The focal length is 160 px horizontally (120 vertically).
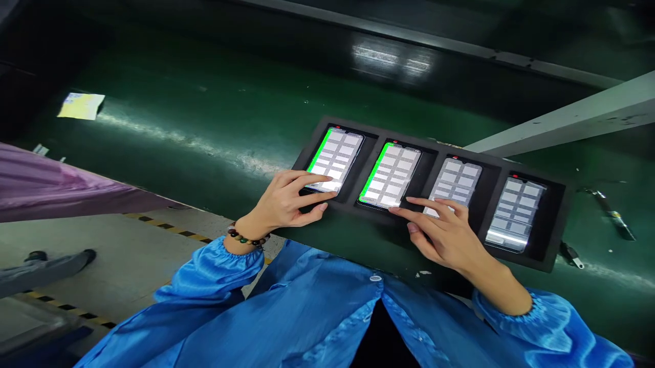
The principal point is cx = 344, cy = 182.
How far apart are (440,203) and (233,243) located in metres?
0.331

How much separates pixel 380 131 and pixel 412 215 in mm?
211

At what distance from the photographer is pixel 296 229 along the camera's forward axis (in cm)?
31.5

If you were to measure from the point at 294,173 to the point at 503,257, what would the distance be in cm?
40.4

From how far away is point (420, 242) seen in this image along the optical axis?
22.4 cm

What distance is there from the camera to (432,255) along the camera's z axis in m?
0.224

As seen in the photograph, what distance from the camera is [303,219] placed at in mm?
250

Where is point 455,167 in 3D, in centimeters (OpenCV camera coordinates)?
(20.8, -3.8, 29.9)

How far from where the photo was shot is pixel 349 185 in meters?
0.307

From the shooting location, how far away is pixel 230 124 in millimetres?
377

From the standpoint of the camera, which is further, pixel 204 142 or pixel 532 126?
pixel 204 142

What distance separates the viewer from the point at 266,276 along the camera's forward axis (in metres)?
0.420

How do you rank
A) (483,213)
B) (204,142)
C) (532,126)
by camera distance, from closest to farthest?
(532,126), (483,213), (204,142)

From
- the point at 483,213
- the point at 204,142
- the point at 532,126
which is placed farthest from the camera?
the point at 204,142

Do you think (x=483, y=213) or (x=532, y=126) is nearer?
(x=532, y=126)

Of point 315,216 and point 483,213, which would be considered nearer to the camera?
point 315,216

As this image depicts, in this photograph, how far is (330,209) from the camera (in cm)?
29.1

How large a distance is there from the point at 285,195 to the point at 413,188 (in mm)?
226

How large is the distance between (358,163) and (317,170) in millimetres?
81

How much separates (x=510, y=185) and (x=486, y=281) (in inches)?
8.64

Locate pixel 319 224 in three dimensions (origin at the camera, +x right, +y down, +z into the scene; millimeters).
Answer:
(-48, 108, 306)

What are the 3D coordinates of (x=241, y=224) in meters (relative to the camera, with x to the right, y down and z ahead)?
(-0.173, 0.093, 0.267)

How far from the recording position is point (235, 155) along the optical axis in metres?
0.360
